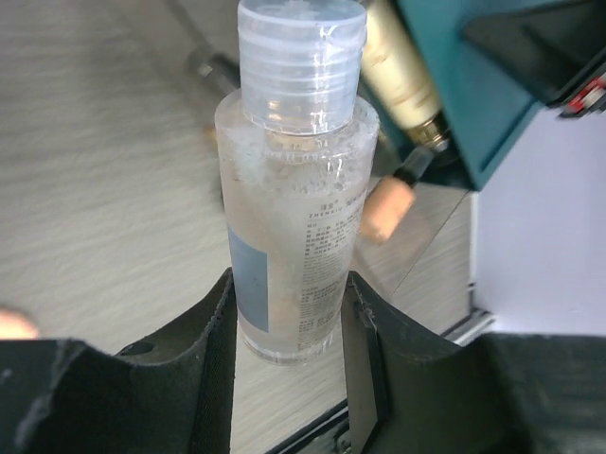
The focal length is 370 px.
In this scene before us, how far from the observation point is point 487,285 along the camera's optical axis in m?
0.720

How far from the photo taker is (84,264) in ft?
0.979

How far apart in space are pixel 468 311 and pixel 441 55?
535mm

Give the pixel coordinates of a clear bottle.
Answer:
(295, 189)

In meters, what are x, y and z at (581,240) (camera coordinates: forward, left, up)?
(0.565, -0.427, -0.018)

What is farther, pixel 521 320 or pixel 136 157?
pixel 521 320

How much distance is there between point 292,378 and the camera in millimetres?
456

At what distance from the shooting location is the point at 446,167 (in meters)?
0.337

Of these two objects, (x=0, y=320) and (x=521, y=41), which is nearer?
(x=521, y=41)

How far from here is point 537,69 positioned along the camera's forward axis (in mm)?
241

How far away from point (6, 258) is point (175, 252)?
0.403 feet

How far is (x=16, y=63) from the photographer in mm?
250

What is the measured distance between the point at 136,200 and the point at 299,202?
0.871ft

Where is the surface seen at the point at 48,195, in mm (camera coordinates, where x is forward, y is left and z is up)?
(275, 191, 25)

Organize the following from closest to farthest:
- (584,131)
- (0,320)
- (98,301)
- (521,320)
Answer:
(0,320)
(98,301)
(584,131)
(521,320)

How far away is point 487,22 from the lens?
252mm

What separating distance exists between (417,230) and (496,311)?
0.323 metres

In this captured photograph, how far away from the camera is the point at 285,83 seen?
0.254ft
